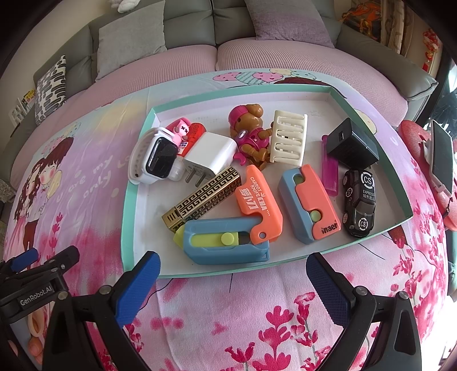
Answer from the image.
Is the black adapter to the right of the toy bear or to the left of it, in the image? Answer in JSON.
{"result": "right"}
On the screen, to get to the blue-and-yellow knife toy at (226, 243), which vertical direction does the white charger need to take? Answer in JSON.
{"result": "down"}
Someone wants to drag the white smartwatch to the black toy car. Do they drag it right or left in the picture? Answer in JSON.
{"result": "right"}
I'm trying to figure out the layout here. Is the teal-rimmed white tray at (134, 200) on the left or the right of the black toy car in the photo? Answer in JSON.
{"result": "left"}
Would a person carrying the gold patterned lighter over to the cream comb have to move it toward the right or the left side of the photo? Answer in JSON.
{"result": "right"}
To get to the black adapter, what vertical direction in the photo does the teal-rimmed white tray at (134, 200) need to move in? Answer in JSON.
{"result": "up"}
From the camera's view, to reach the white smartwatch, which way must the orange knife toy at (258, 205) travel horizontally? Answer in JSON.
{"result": "left"}
